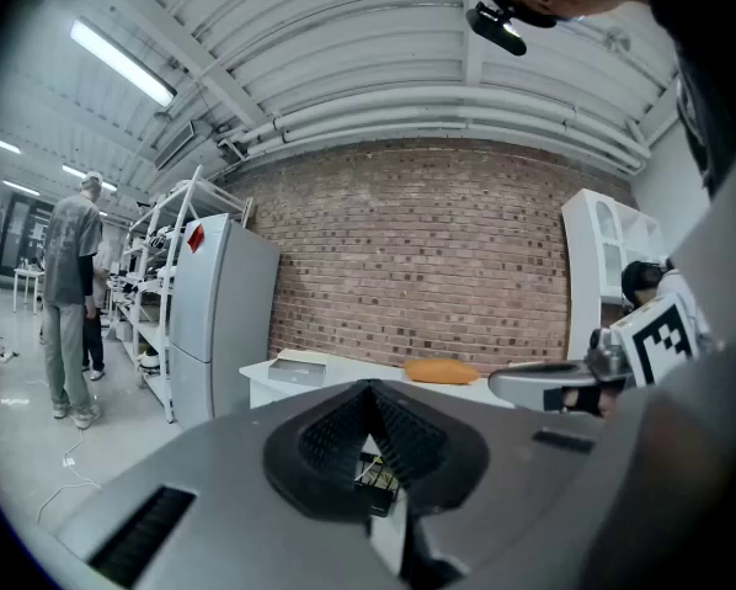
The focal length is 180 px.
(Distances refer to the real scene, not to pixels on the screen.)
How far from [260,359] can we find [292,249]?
88.9 cm

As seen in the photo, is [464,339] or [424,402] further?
[464,339]

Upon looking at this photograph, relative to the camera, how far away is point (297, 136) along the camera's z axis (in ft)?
4.075

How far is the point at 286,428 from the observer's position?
58 millimetres

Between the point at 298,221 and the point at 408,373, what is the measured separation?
1.384 m

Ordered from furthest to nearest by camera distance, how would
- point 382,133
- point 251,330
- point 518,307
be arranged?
point 382,133 > point 251,330 > point 518,307

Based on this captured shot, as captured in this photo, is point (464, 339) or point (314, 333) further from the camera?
point (314, 333)

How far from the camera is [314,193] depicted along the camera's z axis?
4.632 feet

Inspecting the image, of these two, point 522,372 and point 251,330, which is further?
point 251,330

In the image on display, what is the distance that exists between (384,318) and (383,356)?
0.248m

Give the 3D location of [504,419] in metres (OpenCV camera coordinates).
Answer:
(0.051, 0.047, 0.054)

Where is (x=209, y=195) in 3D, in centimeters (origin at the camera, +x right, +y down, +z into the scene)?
(-133.5, -84.1, 115.8)

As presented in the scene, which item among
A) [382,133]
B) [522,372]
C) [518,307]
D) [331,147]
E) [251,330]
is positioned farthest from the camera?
[331,147]

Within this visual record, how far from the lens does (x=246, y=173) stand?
169.8cm

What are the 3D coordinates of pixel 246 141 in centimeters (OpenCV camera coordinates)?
(-114.2, -145.6, 124.6)

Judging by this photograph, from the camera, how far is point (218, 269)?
0.848 m

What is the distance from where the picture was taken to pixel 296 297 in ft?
4.451

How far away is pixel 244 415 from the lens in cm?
6.2

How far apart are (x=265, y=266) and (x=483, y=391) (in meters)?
1.526

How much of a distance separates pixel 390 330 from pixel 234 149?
2.282 meters

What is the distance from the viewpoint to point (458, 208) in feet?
3.708

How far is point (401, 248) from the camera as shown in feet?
3.937

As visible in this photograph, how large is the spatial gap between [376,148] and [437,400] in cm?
179.2
